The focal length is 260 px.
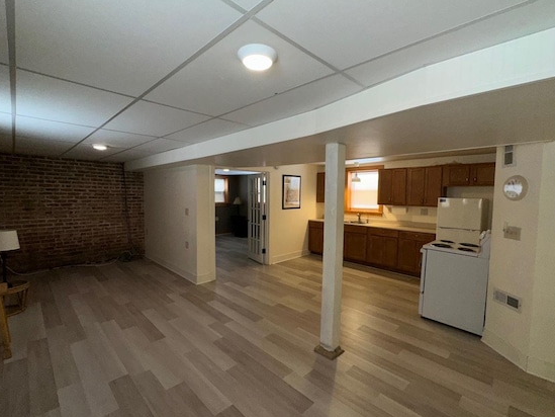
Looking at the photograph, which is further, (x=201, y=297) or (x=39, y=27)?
(x=201, y=297)

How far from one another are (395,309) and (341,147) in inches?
96.5

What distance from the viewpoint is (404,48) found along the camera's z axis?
1.20 meters

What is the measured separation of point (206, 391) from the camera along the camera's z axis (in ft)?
6.69

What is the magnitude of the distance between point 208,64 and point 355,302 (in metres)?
3.48

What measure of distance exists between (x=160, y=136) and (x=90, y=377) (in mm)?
2489

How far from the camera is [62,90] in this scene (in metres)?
1.74

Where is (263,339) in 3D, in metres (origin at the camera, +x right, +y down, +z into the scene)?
(-0.15, 1.41, 2.75)

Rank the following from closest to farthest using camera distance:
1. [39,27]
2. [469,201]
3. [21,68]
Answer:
[39,27] → [21,68] → [469,201]

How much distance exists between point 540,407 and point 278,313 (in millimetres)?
2441

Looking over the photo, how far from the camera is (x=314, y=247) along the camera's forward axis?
635 centimetres

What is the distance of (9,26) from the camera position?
107 centimetres

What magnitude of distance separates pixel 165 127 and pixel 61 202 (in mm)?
4080

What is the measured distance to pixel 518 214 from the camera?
2452mm

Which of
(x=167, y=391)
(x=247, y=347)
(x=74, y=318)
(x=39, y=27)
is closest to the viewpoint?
(x=39, y=27)

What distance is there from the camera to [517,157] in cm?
246

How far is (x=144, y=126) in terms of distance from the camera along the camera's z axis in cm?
262

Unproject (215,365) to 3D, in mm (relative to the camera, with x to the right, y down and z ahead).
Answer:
(-568, 1445, 2343)

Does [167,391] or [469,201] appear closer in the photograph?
[167,391]

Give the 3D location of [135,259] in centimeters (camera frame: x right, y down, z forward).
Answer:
(-327, 118, 591)

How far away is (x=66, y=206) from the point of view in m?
5.20

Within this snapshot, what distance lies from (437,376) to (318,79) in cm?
261

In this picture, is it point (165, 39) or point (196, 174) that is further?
point (196, 174)
